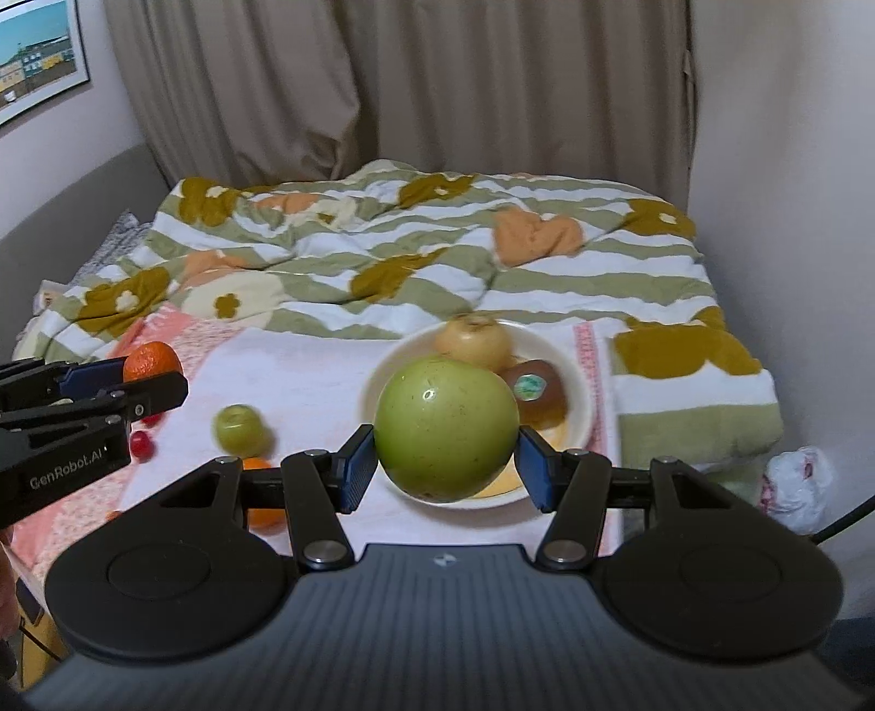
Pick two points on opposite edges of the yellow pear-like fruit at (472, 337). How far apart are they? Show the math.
Real size: about 6.5 cm
Endpoints: (443, 328), (514, 352)
Size in the image = sqrt((514 - 443)^2 + (352 - 328)^2) = 75 px
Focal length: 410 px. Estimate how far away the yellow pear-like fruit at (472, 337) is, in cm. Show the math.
Distance from the camera = focal length * real size / size in the image = 410 * 6.5 / 75 = 35.5 cm
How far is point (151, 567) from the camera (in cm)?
4.2
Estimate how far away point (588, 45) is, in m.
0.970
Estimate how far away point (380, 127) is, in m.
1.286
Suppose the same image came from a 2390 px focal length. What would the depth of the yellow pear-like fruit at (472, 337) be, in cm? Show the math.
Distance from the camera = focal length * real size / size in the image = 2390 * 6.5 / 75 = 207.1 cm
